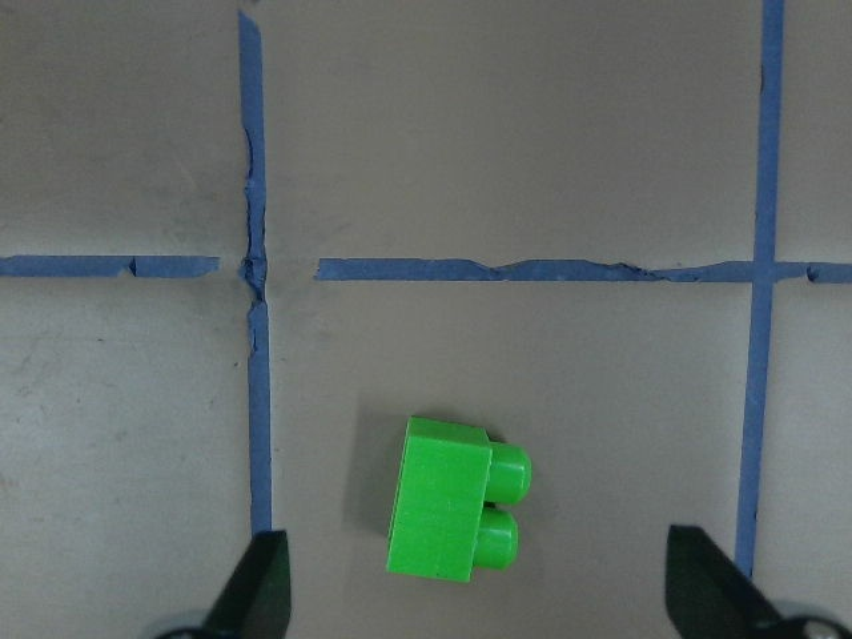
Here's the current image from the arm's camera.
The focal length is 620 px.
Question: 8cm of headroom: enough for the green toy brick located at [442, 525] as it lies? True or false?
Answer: true

